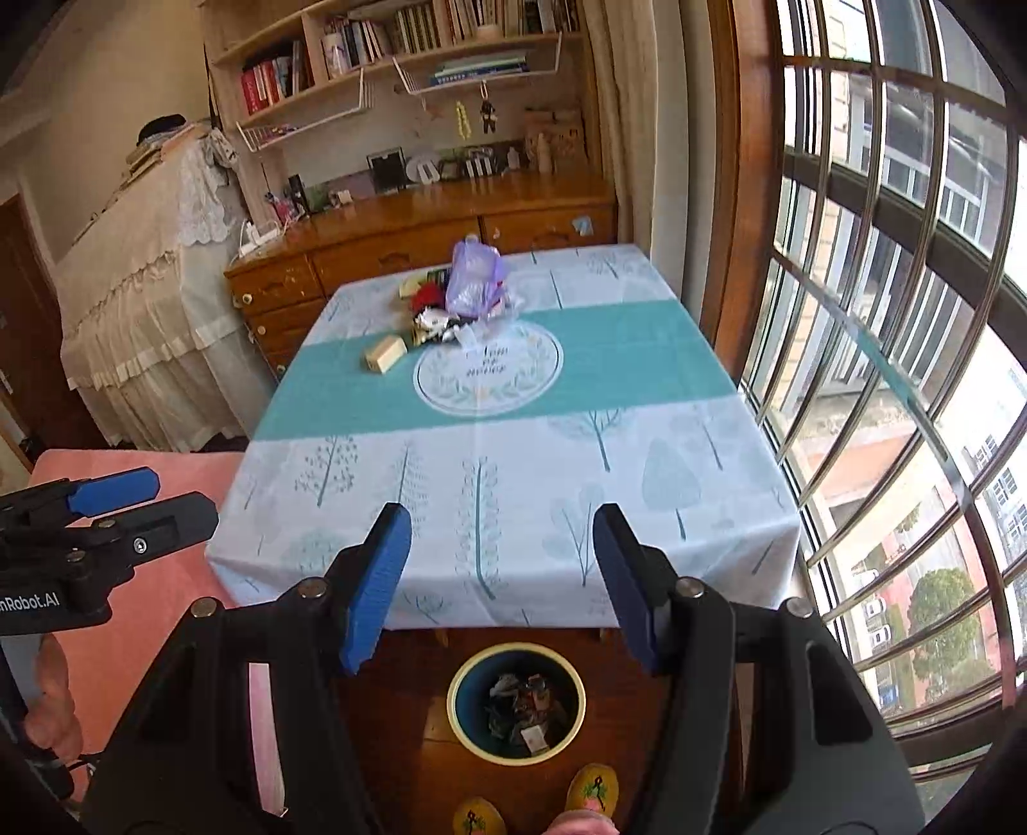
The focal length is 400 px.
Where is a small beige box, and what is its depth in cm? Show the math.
Location: (385, 354)
Edge pixels: (368, 368), (403, 339)
Size in pixels = √((403 - 368)² + (368 - 339)²) = 45 px
Actual size ≈ 6.9 cm
Depth = focal length × actual size / size in pixels = 400 × 6.9 / 45 = 61.3 cm
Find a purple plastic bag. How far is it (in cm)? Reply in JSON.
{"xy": [476, 280], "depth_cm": 54.6}
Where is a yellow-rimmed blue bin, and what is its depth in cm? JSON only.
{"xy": [517, 703], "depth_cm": 63.8}
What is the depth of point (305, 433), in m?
0.510
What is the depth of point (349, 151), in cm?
123.6
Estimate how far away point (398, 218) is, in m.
0.990
